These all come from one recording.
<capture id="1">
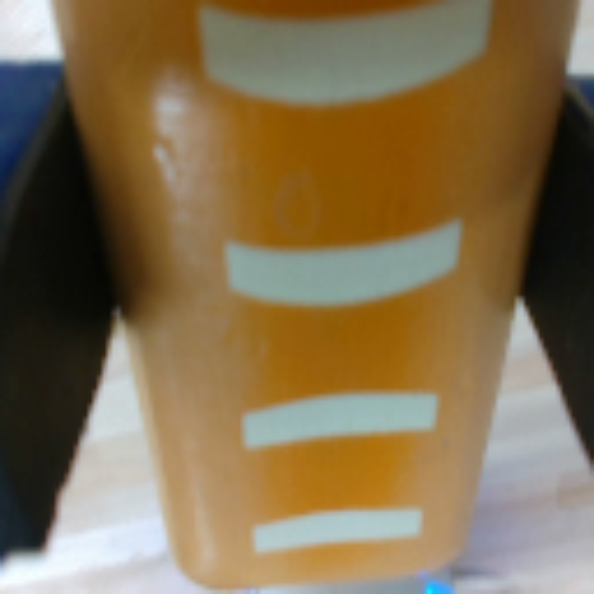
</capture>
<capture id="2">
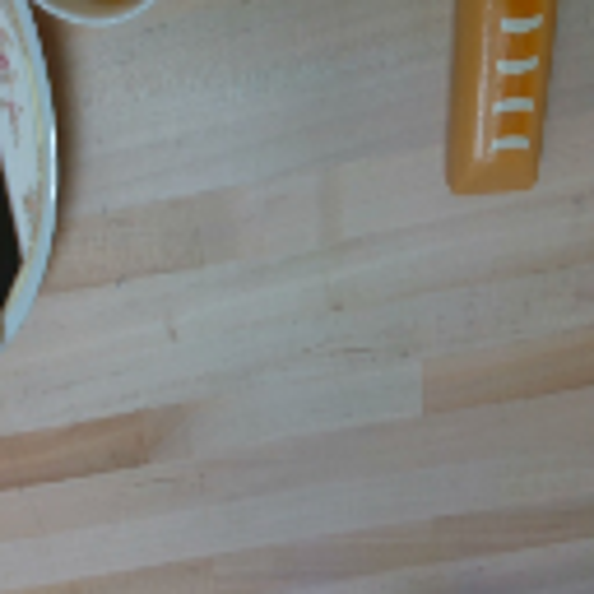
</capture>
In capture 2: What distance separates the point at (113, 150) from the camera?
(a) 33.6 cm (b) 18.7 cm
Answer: a
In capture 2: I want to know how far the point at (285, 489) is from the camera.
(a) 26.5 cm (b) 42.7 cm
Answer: b
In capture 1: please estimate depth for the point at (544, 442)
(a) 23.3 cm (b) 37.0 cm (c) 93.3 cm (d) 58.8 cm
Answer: b
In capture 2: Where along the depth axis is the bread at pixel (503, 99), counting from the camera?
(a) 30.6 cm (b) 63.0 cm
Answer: a
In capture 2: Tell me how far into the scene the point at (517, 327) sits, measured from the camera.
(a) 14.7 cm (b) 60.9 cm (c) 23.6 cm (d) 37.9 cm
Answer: d
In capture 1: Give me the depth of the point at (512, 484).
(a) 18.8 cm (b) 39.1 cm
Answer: b
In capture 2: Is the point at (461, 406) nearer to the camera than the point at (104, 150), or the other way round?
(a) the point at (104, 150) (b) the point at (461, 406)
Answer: a
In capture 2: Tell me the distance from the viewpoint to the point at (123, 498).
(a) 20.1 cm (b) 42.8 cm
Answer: b
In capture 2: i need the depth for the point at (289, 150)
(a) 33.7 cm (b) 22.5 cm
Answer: a
